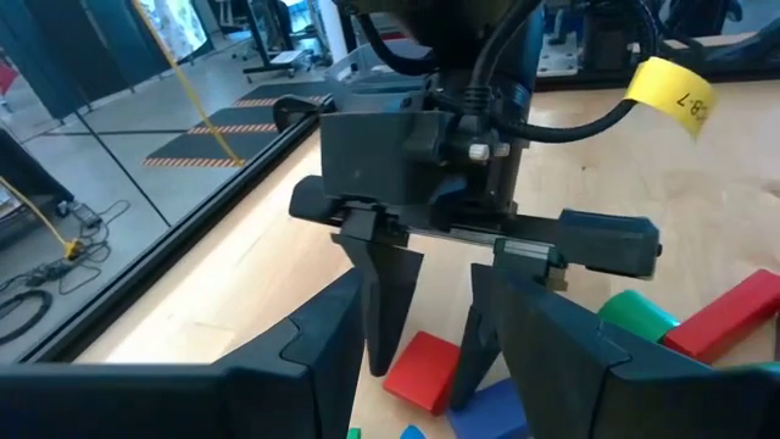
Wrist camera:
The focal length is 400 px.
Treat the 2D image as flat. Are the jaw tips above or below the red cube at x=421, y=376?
In the 2D image, the jaw tips are above the red cube at x=421, y=376.
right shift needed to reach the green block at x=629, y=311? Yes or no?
Yes.
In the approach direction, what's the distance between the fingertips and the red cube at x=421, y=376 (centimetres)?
About 6.4 centimetres.
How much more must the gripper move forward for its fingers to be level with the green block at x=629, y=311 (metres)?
Still 0.084 metres.
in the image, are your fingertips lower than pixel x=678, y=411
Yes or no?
No.
